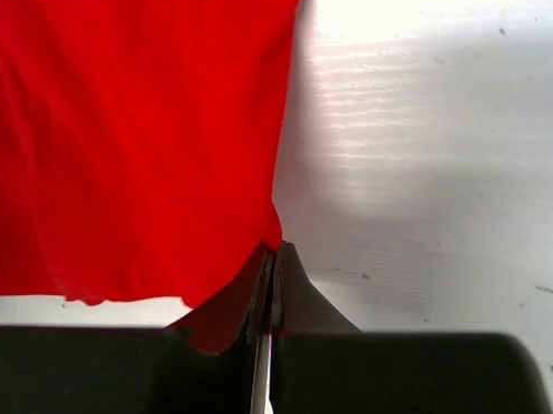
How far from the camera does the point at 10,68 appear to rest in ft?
0.617

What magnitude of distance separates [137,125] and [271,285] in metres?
0.108

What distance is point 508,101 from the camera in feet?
0.458

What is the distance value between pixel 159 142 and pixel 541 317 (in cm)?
17.1

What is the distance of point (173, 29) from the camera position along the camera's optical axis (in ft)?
0.531

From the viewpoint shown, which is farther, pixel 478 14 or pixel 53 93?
pixel 53 93

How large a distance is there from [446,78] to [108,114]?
135 mm

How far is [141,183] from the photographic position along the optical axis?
19.4 cm

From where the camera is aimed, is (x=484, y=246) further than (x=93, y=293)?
No

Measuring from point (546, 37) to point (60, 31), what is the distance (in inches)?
6.98

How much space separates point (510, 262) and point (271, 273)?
10.4 centimetres

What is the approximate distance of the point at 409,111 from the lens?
0.152 m

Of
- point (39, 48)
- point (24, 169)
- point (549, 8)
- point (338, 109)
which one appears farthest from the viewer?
point (24, 169)

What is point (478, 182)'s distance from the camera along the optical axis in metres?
0.154

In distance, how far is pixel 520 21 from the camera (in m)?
0.129

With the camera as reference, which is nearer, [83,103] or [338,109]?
[338,109]

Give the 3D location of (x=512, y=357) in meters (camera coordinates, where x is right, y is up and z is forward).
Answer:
(0.018, -0.012, 0.032)

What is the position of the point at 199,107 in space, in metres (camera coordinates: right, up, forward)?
(-0.030, 0.039, 0.169)

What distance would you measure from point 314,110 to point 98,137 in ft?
0.316

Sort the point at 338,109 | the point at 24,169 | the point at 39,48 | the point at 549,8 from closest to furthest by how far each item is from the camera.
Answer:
1. the point at 549,8
2. the point at 338,109
3. the point at 39,48
4. the point at 24,169

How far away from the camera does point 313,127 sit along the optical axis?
0.166m

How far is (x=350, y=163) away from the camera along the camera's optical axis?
167 mm

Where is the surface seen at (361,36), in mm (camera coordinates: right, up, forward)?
(29, 58, 146)
